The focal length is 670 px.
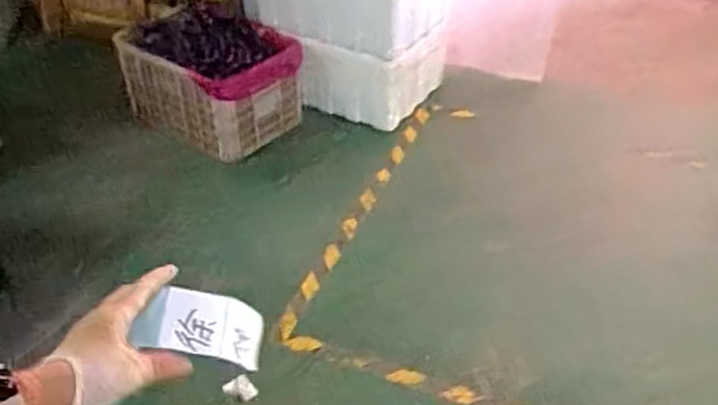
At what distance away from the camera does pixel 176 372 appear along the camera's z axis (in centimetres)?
55.7

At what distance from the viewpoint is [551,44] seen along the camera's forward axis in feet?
9.204

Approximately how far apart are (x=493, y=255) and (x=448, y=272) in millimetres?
149

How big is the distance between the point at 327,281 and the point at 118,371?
1.646 metres

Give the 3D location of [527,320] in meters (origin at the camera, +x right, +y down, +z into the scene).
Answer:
(0.498, 0.347, 1.979)

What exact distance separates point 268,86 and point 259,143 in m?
0.241

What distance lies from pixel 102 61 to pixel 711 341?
247.6 centimetres

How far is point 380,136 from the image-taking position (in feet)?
8.881

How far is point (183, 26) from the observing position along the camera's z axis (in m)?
2.691

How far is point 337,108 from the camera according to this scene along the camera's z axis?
2634 millimetres

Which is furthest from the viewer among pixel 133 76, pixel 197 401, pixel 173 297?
pixel 133 76

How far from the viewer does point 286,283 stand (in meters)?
2.089

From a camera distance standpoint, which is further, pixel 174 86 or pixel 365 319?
pixel 174 86

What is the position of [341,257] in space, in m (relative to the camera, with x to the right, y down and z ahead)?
(-0.056, 0.178, 2.164)

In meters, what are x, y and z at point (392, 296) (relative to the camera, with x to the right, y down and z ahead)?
(0.108, 0.298, 2.124)

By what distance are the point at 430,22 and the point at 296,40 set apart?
50.2 cm

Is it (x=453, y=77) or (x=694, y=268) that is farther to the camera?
(x=453, y=77)

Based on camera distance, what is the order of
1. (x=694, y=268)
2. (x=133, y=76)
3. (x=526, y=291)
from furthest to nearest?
(x=133, y=76) → (x=694, y=268) → (x=526, y=291)

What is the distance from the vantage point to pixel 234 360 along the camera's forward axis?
0.577 metres

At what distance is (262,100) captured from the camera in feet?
7.848

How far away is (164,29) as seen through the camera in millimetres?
2738

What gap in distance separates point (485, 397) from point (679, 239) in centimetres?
105.4

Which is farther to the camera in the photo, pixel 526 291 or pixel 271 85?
pixel 271 85
